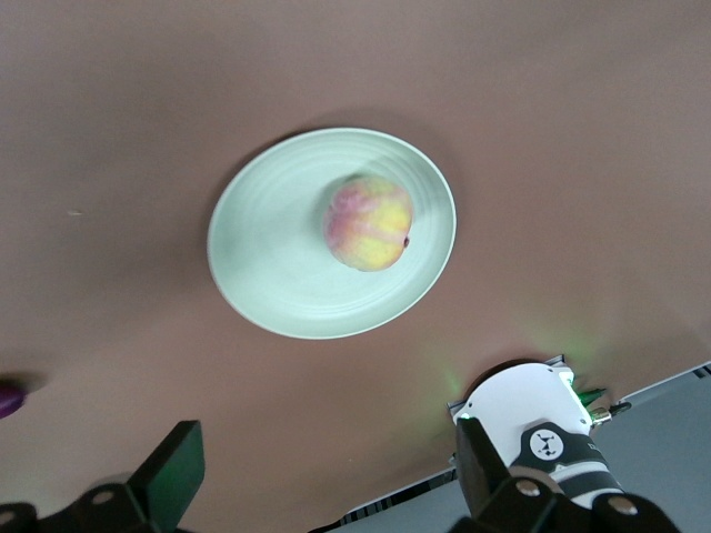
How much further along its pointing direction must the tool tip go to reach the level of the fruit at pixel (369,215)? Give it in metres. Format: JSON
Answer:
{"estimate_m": 0.173}
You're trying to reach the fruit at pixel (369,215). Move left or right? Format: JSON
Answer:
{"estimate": "right"}
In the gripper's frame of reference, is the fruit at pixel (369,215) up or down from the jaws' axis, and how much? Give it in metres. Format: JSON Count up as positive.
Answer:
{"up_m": 0.080}
